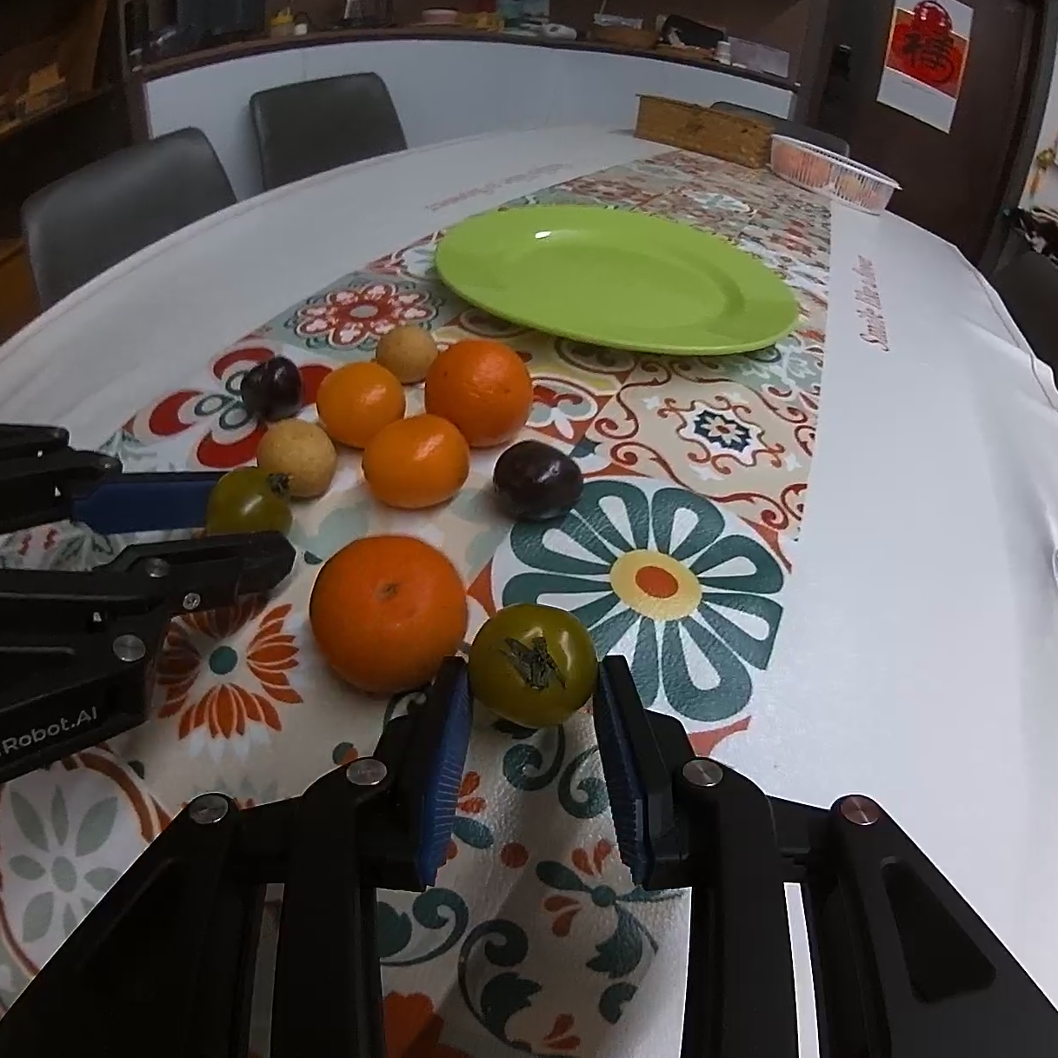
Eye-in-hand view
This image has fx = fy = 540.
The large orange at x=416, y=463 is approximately 3.5 cm in width.
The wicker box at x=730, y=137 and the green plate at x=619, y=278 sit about 77.4 cm from each other.
